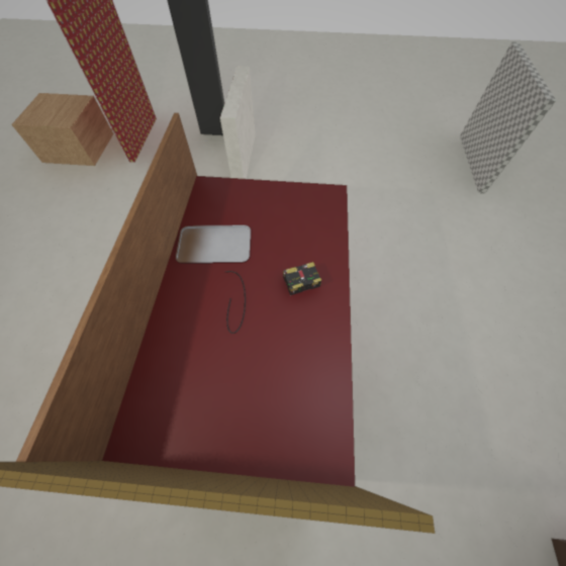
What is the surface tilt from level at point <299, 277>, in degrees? 0°
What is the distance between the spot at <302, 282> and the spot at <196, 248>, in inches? 18.5 inches
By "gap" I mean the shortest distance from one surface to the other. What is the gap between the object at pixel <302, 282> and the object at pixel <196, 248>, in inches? 6.4 inches
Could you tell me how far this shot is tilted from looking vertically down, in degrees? 30°
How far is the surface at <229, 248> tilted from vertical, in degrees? 90°
